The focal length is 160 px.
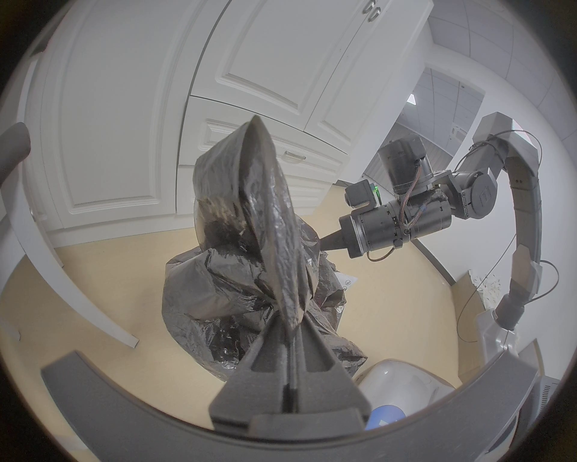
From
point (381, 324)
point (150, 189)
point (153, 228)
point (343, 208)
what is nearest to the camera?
point (150, 189)

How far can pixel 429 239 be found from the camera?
1614mm

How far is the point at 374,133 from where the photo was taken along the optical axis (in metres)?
1.73

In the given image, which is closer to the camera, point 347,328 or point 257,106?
point 257,106

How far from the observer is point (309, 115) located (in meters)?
0.48

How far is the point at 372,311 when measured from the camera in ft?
1.99

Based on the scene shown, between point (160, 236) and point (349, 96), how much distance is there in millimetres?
909

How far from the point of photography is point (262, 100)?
0.36m

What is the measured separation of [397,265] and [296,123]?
3.975ft

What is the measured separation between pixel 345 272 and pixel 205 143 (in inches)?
30.86

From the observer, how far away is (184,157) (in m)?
0.35

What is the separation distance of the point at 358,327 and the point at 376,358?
0.462 ft

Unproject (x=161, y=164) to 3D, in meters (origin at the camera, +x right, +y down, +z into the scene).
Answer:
(-0.342, -0.178, 0.327)

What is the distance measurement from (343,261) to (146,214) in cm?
88.8

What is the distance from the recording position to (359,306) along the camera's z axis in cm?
60.5

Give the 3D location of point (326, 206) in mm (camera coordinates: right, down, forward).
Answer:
(324, -208, 1298)

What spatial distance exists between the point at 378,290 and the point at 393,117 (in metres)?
2.45

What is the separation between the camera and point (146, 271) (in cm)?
35.6

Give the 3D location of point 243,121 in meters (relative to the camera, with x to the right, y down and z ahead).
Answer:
(-0.126, -0.310, 0.373)

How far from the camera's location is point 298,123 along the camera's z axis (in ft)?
1.59

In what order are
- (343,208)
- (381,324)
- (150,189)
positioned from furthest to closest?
(343,208) → (381,324) → (150,189)

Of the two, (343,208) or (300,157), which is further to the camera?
(343,208)

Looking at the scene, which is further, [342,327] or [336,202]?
[336,202]
